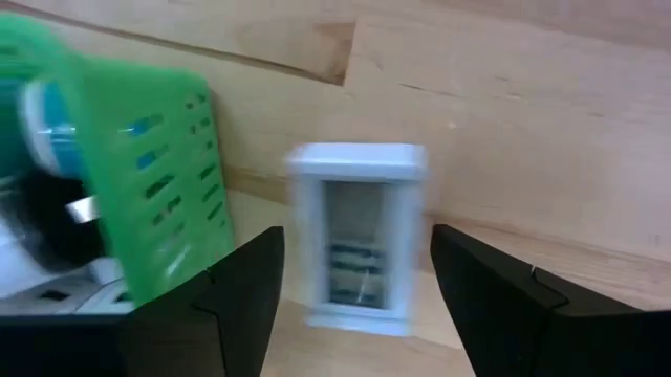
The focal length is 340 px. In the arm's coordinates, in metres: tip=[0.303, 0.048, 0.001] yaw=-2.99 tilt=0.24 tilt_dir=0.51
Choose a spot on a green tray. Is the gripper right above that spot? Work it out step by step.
Green tray: pixel (138, 105)
Going straight down, the gripper lands at: (367, 245)
Gap right in the image ≈ -0.047 m
Gap up in the image ≈ 0.049 m
Image right, in the arm's axes = (cos(yaw), sin(yaw)) = (cos(-2.99), sin(-2.99)) = (-0.989, -0.151)
Image up, in the arm's axes = (-sin(yaw), cos(yaw)) = (0.151, -0.989)
Move = gap right · image right + gap up · image up = -0.047 · (-0.989, -0.151) + 0.049 · (0.151, -0.989) = (0.054, -0.041) m
New position = tip + move = (0.303, 0.048) + (0.054, -0.041) = (0.357, 0.007) m
Length of the move = √(0.054² + (-0.041)²) = 0.068 m
Lined up (within 0.02 m)? 0.068 ≥ 0.02, so no
